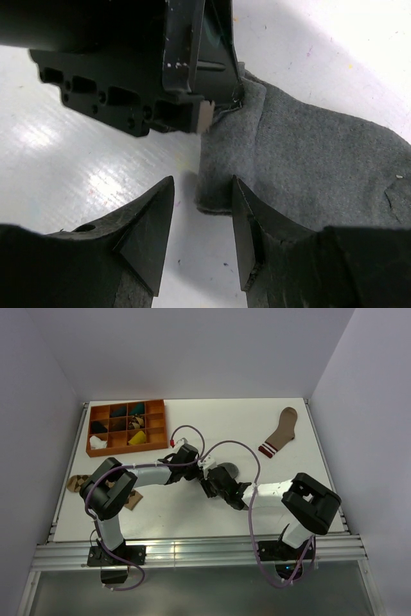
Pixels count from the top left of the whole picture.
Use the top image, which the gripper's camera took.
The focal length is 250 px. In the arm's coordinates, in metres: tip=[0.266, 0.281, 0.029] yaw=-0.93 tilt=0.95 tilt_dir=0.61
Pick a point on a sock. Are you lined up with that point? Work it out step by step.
Sock: pixel (308, 160)
Where the gripper would land if lowered straight down: (201, 183)
Gap right in the image: about 0.074 m
Gap up in the image: about 0.015 m
Image right, in the arm's axes = (cos(yaw), sin(yaw)) = (cos(-0.93), sin(-0.93)) = (0.598, -0.802)
Image up, in the arm's axes = (-sin(yaw), cos(yaw)) = (0.802, 0.598)
Move = gap right * image right + gap up * image up = 0.074 * (0.598, -0.802) + 0.015 * (0.802, 0.598) = (0.056, -0.050) m
Goal = tip + move = (0.266, 0.281) + (0.056, -0.050) = (0.322, 0.231) m
Length of the move = sqrt(0.056^2 + (-0.050)^2) = 0.075 m
Lined up (within 0.02 m)? 0.075 >= 0.02, so no
